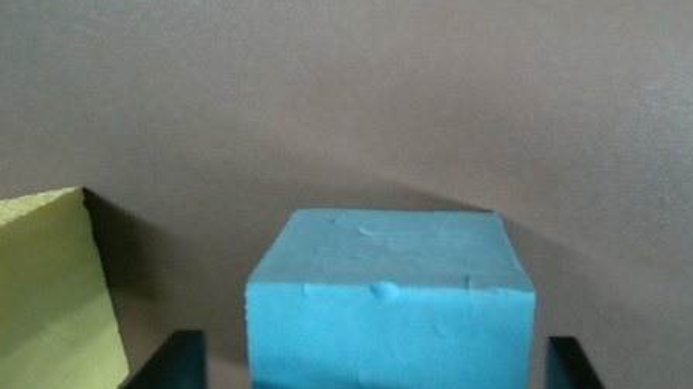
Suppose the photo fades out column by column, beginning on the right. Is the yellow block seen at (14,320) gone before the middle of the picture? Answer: No
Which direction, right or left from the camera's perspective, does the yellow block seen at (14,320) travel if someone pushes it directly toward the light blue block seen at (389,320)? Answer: Right
